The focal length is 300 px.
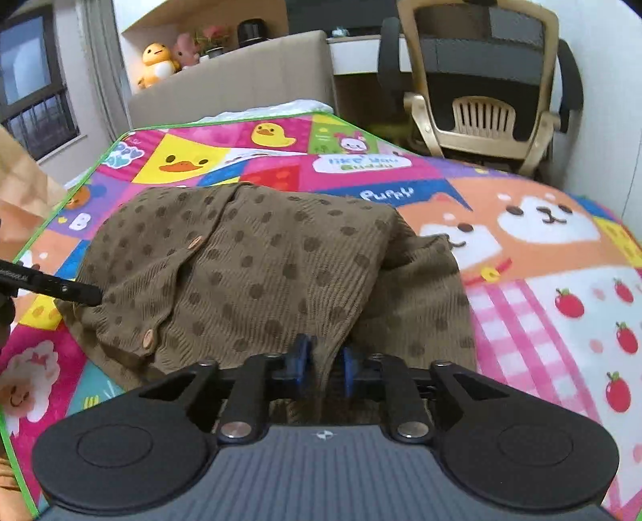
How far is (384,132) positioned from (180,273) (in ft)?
4.612

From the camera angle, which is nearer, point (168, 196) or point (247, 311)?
point (247, 311)

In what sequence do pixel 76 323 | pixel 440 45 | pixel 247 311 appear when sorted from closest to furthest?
pixel 247 311
pixel 76 323
pixel 440 45

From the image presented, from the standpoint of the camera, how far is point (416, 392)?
0.071 metres

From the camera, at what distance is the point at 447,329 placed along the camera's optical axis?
0.484 ft

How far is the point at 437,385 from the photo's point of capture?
3.06 inches

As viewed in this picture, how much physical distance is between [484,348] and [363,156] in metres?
0.353

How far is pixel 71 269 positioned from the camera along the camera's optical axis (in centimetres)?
31.8

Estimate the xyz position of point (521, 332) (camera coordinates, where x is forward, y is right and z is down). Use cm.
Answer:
(16.4, 13.0, 4.2)

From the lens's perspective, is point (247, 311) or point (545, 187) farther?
point (545, 187)

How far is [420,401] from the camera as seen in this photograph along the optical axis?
0.218 ft

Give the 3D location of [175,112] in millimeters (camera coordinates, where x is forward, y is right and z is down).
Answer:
(1373, -859, -901)

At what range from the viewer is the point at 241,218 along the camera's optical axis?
173 millimetres

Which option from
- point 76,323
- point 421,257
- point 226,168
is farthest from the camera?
point 226,168

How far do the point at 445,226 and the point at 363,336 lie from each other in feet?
0.575

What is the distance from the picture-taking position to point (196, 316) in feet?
0.499

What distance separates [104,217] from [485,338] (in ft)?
1.933

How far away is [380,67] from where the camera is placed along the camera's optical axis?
714 millimetres

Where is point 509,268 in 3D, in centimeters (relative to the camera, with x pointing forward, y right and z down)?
(21.2, 15.1, -0.1)

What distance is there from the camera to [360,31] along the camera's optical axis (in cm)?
116.5

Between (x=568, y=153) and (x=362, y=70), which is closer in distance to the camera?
(x=568, y=153)

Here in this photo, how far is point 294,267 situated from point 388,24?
0.888 meters

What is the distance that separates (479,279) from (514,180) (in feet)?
0.745
